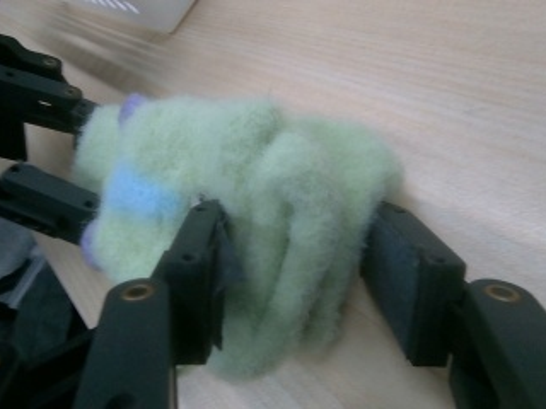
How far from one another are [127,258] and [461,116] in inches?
4.14

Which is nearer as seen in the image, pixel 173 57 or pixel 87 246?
pixel 87 246

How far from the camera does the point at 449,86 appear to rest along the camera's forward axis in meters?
0.118

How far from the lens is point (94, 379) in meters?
0.048

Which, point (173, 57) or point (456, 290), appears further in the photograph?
point (173, 57)

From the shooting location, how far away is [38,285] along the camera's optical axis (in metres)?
0.307

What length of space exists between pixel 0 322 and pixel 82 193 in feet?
1.072

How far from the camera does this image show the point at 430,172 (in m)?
0.111

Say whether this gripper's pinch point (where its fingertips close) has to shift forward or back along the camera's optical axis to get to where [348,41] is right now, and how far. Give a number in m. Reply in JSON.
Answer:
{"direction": "forward", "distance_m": 0.032}

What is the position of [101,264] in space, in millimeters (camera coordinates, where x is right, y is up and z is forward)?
(-48, -17, 103)

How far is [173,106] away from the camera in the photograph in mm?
108

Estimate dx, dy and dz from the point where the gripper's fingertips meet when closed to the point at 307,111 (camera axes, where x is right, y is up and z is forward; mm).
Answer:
(8, 44, 30)

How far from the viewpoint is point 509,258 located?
0.307 feet

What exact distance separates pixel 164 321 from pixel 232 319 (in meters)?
0.034

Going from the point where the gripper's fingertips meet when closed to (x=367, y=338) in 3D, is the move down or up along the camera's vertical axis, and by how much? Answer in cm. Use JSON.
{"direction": "down", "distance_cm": 2.8}

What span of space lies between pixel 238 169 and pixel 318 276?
32 millimetres

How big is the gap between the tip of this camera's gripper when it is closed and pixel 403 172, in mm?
39

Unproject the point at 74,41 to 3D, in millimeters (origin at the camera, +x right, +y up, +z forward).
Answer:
(-151, 124, 276)

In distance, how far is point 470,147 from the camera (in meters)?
0.108

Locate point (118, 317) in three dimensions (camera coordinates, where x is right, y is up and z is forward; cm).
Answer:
(-2.5, -1.8, 5.9)

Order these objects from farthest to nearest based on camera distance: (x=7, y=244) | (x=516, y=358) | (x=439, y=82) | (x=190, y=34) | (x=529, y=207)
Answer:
(x=7, y=244) → (x=190, y=34) → (x=439, y=82) → (x=529, y=207) → (x=516, y=358)

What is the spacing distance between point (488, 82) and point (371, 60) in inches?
1.61

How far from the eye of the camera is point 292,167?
3.22 inches

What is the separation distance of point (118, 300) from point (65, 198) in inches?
2.30

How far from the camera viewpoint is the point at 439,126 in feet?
0.377

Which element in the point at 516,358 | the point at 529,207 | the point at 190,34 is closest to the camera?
the point at 516,358

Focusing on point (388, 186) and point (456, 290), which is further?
point (388, 186)
